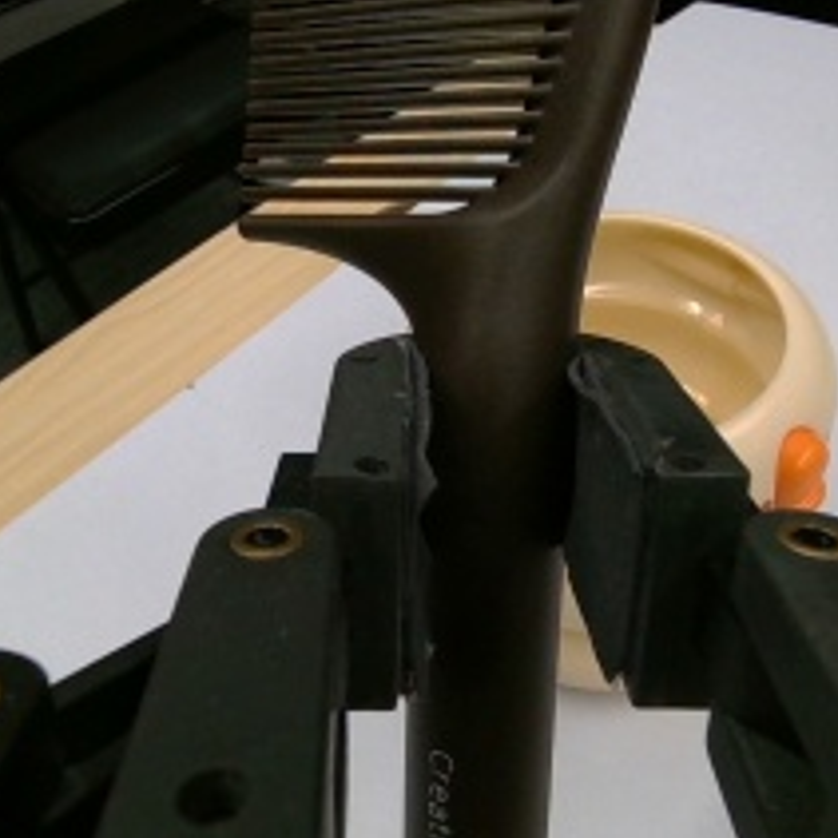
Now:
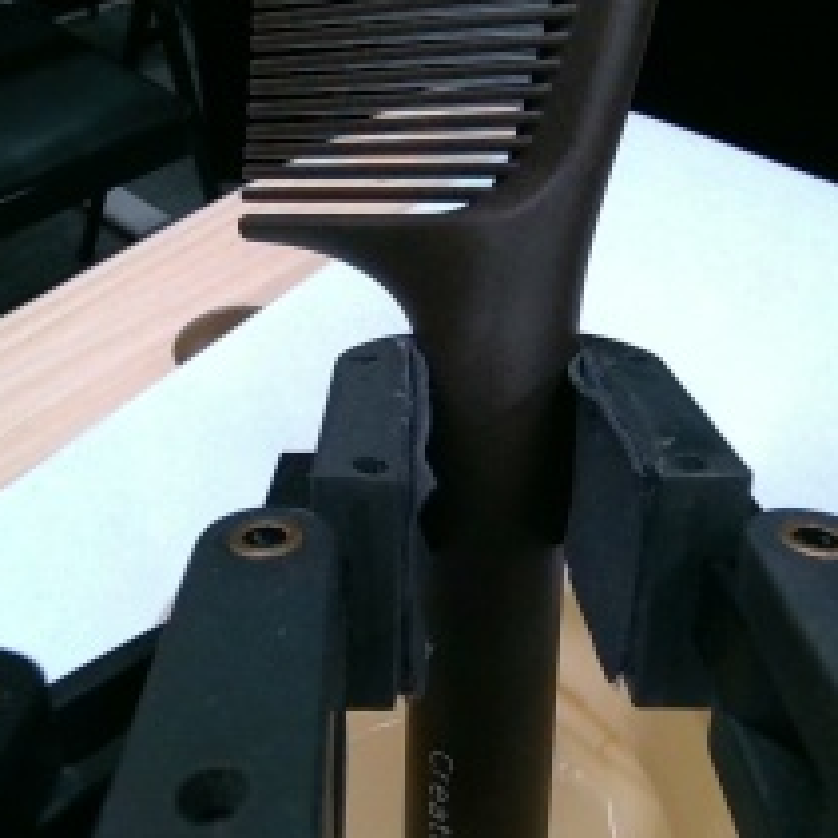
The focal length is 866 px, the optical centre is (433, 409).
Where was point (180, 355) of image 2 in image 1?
hidden
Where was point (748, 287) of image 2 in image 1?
[836, 139]
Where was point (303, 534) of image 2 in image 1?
on the gripper
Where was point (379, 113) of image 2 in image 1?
moved
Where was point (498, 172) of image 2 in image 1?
moved
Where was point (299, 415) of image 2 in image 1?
hidden
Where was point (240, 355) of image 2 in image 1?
hidden
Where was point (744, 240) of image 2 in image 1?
[834, 101]
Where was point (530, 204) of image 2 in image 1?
moved
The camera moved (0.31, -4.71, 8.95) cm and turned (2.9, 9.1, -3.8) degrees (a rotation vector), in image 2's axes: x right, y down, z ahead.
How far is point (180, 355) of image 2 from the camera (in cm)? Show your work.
Same point in image 1: hidden, so can't triangulate
Estimated depth ≈ 33.7 cm
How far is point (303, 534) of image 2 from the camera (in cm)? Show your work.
Same point in image 1: it moves with the camera, so can't triangulate
Estimated depth ≈ 7.5 cm
